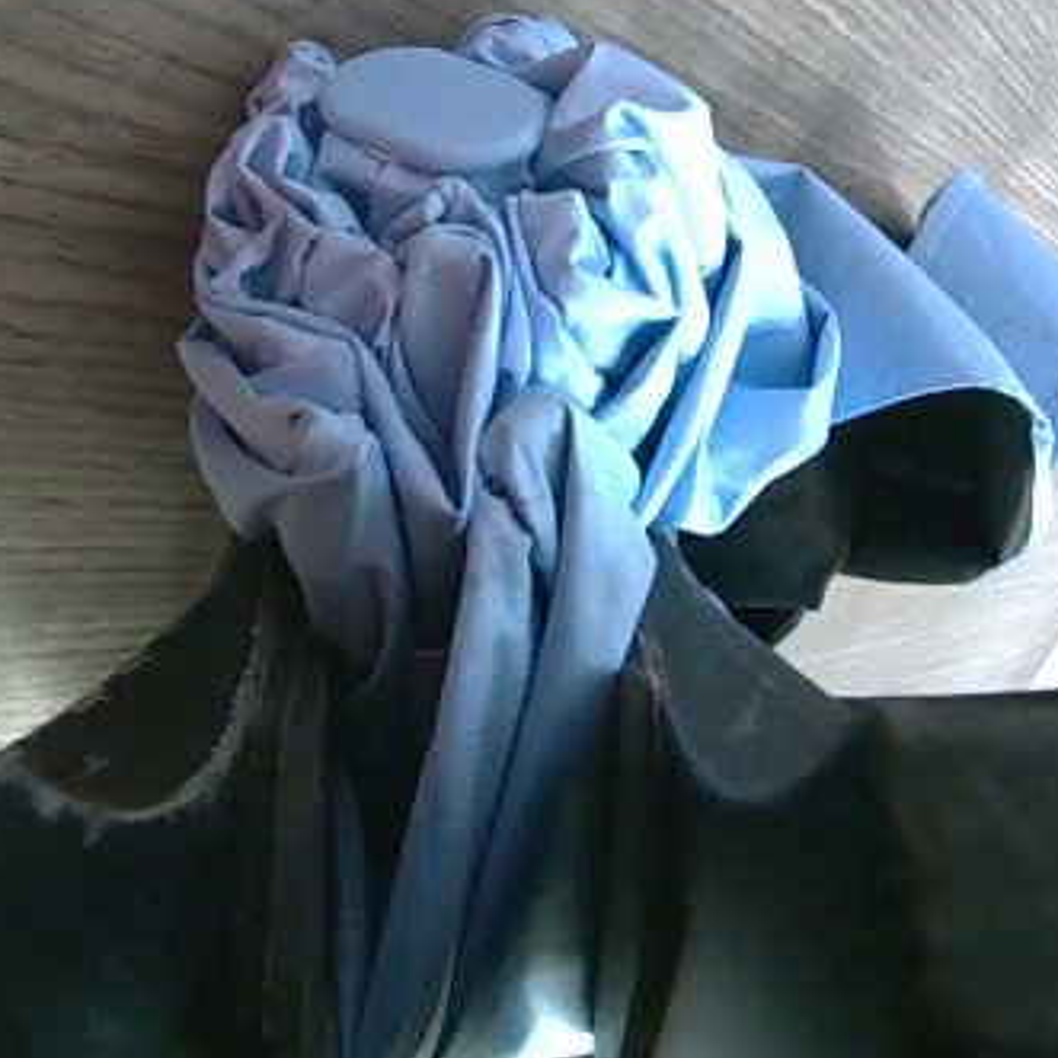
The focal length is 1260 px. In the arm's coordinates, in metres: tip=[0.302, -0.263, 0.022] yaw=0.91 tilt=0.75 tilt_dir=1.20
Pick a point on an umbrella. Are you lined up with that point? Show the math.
Umbrella: at (493, 305)
Spot straight below the gripper: (358, 438)
Error right in the picture ≈ -0.011 m, ignoring height (the point only appears right of the landing spot because of the viewpoint)
Error up in the picture ≈ 0.047 m
Picture right, in the arm's axes = (cos(yaw), sin(yaw)) = (cos(0.91), sin(0.91)) = (0.614, 0.790)
Picture up, in the arm's axes = (-sin(yaw), cos(yaw)) = (-0.790, 0.614)
Move = error right × picture right + error up × picture up = -0.011 × (0.614, 0.790) + 0.047 × (-0.790, 0.614) = (-0.044, 0.020) m
Goal = tip + move = (0.302, -0.263) + (-0.044, 0.020) = (0.258, -0.243) m
Distance to move = √((-0.044)² + 0.020²) = 0.048 m
Lined up (within 0.02 m)? 0.048 ≥ 0.02, so no
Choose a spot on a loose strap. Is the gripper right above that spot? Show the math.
Loose strap: at (1030, 298)
Spot straight below the gripper: (358, 438)
Error right in the picture ≈ 0.131 m
Error up in the picture ≈ -0.025 m, ignoring height (the point only appears above the landing spot because of the viewpoint)
Picture right, in the arm's axes = (cos(yaw), sin(yaw)) = (cos(0.91), sin(0.91)) = (0.614, 0.790)
Picture up, in the arm's axes = (-sin(yaw), cos(yaw)) = (-0.790, 0.614)
Move = error right × picture right + error up × picture up = 0.131 × (0.614, 0.790) + (-0.025) × (-0.790, 0.614) = (0.100, 0.088) m
Goal = tip + move = (0.302, -0.263) + (0.100, 0.088) = (0.402, -0.175) m
Distance to move = √(0.100² + 0.088²) = 0.133 m
Lined up (within 0.02 m)? 0.133 ≥ 0.02, so no
